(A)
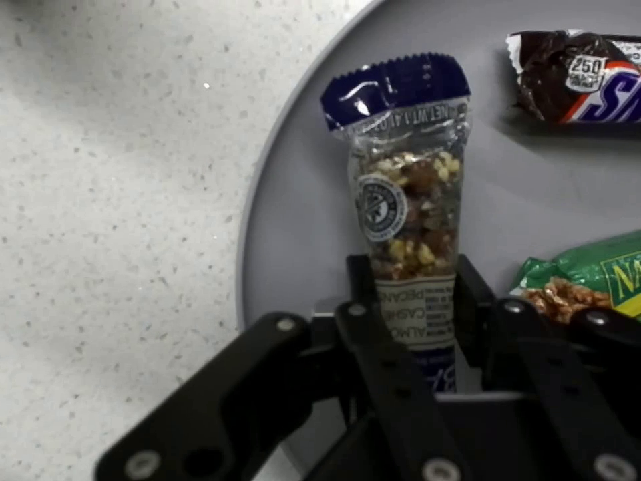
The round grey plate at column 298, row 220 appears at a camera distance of 18.8 centimeters.
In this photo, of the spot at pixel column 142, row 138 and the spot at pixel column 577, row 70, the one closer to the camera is the spot at pixel column 577, row 70.
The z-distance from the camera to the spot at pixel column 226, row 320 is 20.2 centimeters.
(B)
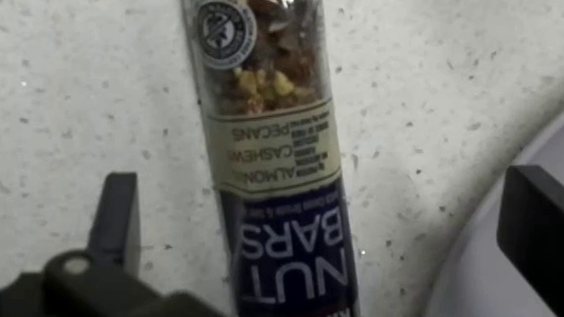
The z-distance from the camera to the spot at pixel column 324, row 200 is 18.9 centimeters.
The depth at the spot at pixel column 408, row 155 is 20.9 centimeters.
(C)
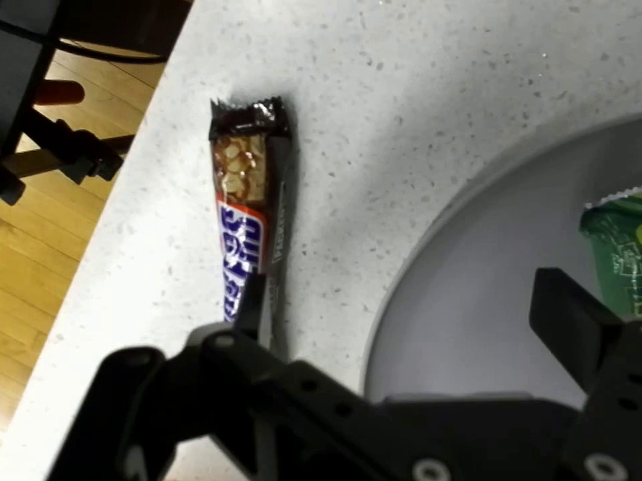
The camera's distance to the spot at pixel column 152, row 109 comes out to 21.1 centimeters.
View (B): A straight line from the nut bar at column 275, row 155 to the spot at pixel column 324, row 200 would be 2.0 centimeters long.
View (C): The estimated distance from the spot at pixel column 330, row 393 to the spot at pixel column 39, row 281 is 133.6 centimeters.
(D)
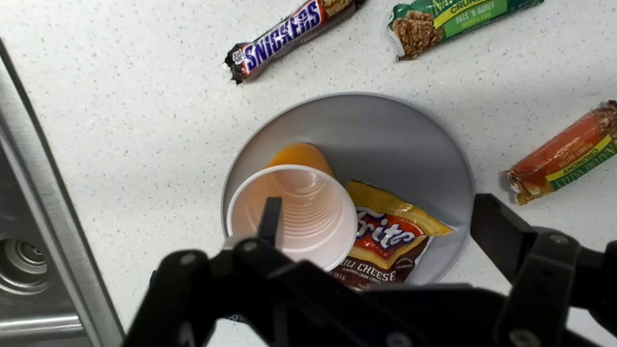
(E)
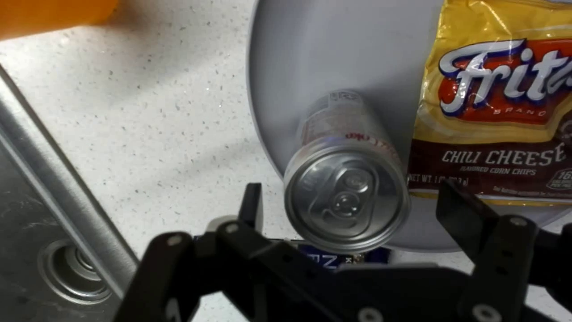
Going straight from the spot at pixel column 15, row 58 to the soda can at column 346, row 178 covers 25.9 centimeters.
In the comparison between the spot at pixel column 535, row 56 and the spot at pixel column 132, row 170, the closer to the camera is the spot at pixel column 535, row 56.
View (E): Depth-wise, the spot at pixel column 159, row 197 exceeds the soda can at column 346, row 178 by 13.4 centimeters.
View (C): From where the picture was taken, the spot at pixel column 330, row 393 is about 8.8 centimeters away.
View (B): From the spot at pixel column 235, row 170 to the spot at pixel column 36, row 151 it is 5.9 centimeters.
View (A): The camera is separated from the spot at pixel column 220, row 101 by 18.7 centimeters.
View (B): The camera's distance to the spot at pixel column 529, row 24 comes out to 20.4 centimeters.
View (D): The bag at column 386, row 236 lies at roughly 35.6 centimeters from the camera.
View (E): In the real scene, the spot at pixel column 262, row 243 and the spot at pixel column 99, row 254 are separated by 26.4 centimeters, point to point.
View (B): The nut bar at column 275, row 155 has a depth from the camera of 18.1 centimeters.
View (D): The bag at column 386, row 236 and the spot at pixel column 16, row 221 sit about 54.9 centimeters from each other.
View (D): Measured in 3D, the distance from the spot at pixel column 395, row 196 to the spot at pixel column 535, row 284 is 27.4 centimeters.
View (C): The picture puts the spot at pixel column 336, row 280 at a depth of 22.9 centimeters.
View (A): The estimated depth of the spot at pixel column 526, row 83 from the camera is 17.2 centimeters.
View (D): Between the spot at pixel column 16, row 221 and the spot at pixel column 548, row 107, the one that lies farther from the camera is the spot at pixel column 16, row 221.
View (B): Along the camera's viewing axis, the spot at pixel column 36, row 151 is 18.9 centimeters out.
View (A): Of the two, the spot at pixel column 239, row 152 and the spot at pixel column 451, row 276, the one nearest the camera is the spot at pixel column 451, row 276.
